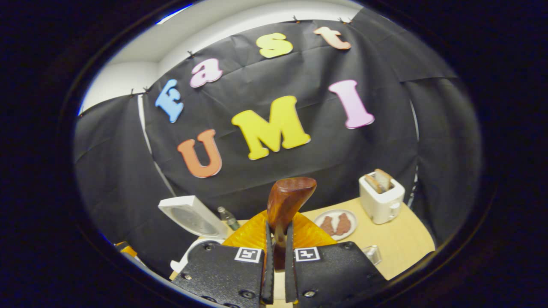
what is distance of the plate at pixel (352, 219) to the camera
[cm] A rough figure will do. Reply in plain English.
Estimated at 48 centimeters.
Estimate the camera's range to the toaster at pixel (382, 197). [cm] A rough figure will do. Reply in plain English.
35 centimeters or so.
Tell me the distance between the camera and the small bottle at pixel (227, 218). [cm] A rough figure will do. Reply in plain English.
About 56 centimeters.
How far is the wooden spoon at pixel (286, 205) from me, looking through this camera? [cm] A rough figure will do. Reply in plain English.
It's roughly 9 centimeters from the lens.
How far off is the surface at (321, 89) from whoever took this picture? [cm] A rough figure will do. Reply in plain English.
Depth: 63 centimeters.
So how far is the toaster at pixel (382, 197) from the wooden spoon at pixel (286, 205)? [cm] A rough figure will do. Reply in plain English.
roughly 47 centimeters
